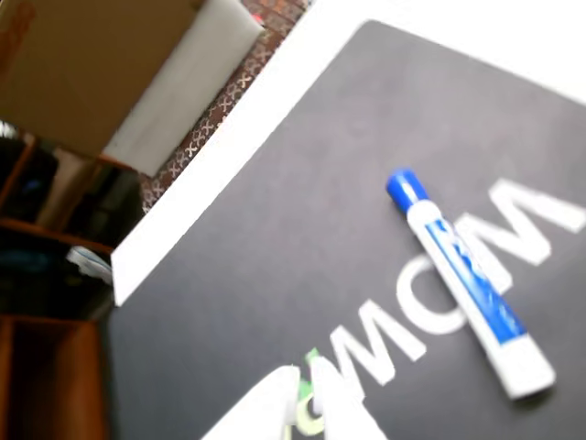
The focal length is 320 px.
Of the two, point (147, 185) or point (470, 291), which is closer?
point (470, 291)

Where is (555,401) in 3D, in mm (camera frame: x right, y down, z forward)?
(109, 73, 129)

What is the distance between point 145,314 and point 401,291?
9.80 inches

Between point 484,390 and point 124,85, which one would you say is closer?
point 484,390

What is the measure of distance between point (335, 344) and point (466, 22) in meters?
0.22

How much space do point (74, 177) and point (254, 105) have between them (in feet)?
4.48

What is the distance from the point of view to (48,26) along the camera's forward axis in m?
0.44

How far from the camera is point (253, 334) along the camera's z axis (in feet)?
0.76

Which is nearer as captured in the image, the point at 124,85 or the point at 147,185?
the point at 124,85

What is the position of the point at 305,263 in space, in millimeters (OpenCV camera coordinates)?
(10, 28, 225)

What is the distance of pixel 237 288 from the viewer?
0.25 meters

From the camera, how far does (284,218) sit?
248mm

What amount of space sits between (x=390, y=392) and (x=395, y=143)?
151 mm

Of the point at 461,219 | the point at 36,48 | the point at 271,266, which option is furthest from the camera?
the point at 36,48

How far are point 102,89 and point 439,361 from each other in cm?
60.0

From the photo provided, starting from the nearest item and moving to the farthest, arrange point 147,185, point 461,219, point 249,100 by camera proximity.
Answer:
1. point 461,219
2. point 249,100
3. point 147,185

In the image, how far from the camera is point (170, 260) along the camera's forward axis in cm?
31.5

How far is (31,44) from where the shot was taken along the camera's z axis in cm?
44.8

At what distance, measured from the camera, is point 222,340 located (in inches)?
9.65

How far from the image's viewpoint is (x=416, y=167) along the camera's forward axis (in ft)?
0.66

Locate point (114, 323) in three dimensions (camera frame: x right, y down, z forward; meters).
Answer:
(-0.186, 0.104, 0.336)

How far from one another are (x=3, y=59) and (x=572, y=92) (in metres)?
0.65

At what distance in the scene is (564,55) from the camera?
16.9cm
